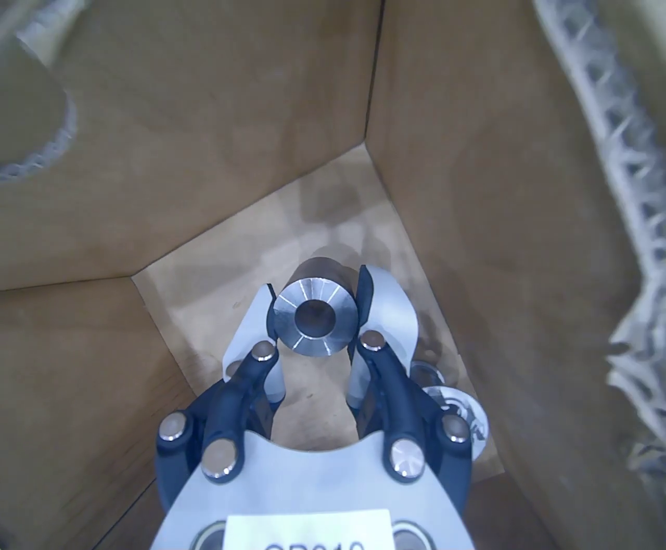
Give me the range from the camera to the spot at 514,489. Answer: roughly 18.2 cm
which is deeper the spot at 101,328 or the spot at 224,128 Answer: the spot at 101,328
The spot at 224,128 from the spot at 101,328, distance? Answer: roughly 16.7 cm
